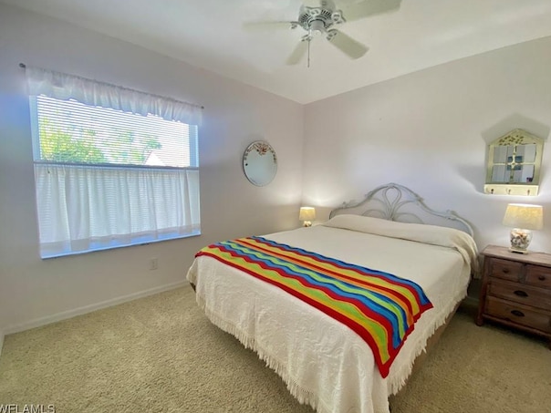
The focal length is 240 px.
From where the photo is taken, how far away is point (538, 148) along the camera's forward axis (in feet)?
7.28

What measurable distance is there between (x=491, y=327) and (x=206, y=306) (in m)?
2.55

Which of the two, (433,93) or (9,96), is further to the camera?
(433,93)

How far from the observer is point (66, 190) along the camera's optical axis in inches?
85.4

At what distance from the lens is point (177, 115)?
273 centimetres

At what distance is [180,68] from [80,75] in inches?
37.4

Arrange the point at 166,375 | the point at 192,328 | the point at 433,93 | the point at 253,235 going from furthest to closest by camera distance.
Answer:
the point at 253,235 > the point at 433,93 > the point at 192,328 > the point at 166,375

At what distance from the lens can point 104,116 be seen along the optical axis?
2.33 m

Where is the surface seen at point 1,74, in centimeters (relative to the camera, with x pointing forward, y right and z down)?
(189, -211, -102)

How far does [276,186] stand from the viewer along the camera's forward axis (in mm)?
3892

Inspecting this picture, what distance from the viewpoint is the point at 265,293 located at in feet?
4.91

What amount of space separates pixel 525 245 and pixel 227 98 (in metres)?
3.50

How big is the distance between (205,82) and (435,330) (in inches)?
131

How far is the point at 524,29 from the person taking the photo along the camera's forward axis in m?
2.07

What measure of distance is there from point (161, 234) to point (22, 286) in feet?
3.80

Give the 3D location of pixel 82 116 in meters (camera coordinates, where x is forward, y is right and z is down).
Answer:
(2.21, -1.74, -0.82)

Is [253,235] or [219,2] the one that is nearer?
[219,2]

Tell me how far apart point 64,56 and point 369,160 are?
3.43 m

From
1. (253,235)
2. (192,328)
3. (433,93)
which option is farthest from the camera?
(253,235)

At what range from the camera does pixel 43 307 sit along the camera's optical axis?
86.0 inches

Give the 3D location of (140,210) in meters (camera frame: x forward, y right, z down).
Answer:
(2.61, -1.44, 0.04)

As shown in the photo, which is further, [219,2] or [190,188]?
[190,188]

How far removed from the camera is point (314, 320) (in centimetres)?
122
